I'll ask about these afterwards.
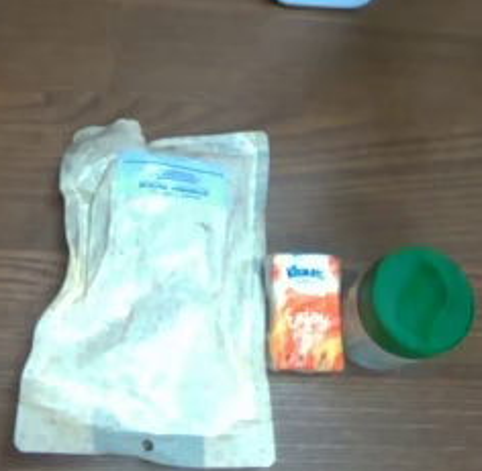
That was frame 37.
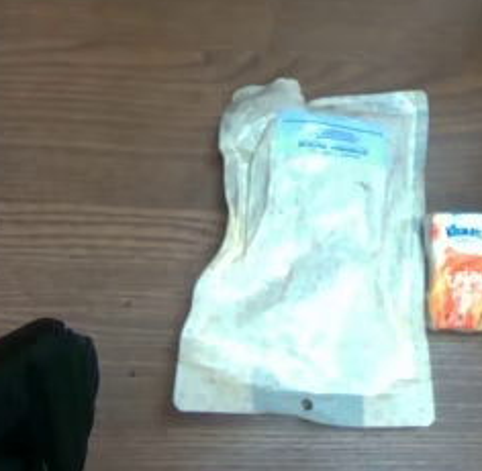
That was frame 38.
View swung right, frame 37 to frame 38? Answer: no
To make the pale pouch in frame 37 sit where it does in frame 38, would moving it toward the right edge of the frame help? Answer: yes
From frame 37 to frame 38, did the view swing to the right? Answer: no
